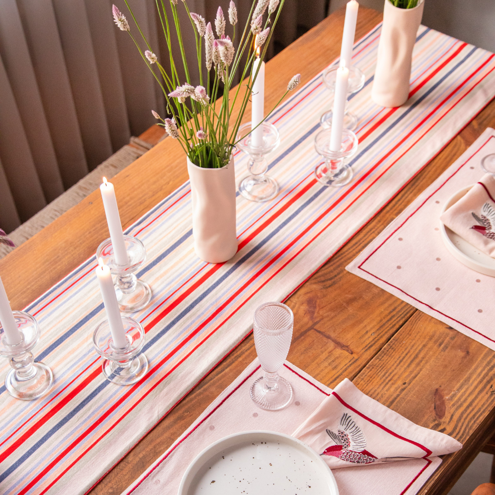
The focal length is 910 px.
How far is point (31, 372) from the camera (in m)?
1.549
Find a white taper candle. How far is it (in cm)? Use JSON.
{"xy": [258, 103], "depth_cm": 174.9}
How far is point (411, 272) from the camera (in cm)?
169.1
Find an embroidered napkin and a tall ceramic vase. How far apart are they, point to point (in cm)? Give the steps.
Embroidered napkin: pixel (366, 431), depth ≈ 145.3 cm
Tall ceramic vase: pixel (214, 211), depth ≈ 162.0 cm
Gap across the image ≈ 43.5 cm
Depth gap = 162.0 − 145.3 = 16.7 cm
Straight-line distance = √(gap across the image² + depth gap²) = √(43.5² + 16.7²) = 46.6 cm
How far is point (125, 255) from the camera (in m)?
1.593
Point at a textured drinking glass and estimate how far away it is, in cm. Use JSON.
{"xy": [272, 354], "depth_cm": 143.2}
